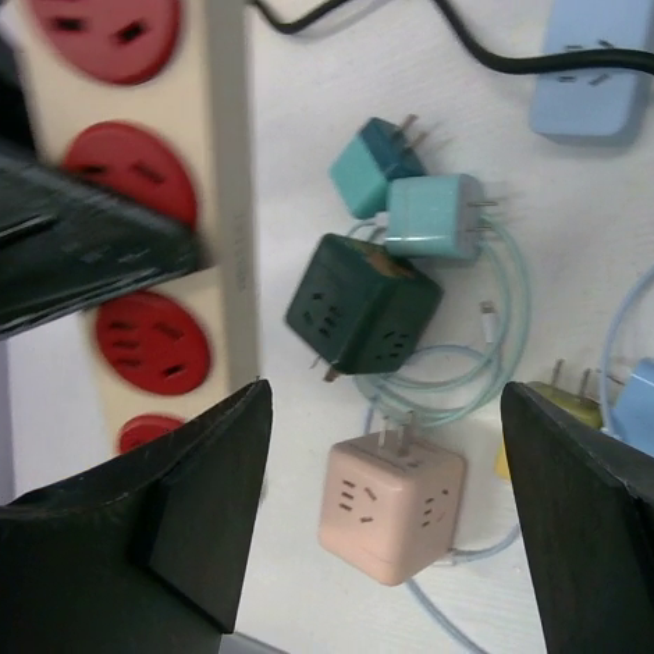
- If the items were listed from top to bottom as they appear in the image, would the dark green plug cube at pixel 359,304 come after the loose pink plug cube at pixel 393,508?
A: yes
B: no
- B
- Measuring how far the light blue strip is from the loose pink plug cube at pixel 393,508, with the tape's end hooked on the light blue strip, which way does the tape run across the photo: left or right?
A: left
B: right
- A
- Is the list [the loose pink plug cube at pixel 393,508, the light blue strip] already sorted by image x from largest to smallest, with x growing rightward?
A: no
B: yes
- A
